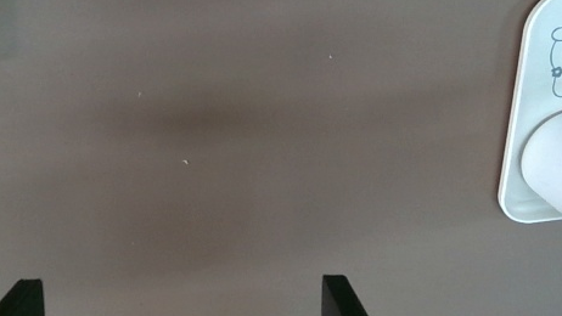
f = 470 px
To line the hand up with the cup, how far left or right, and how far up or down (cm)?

Right 28.7 cm / up 0.9 cm

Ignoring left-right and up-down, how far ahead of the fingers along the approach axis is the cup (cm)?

~21.2 cm

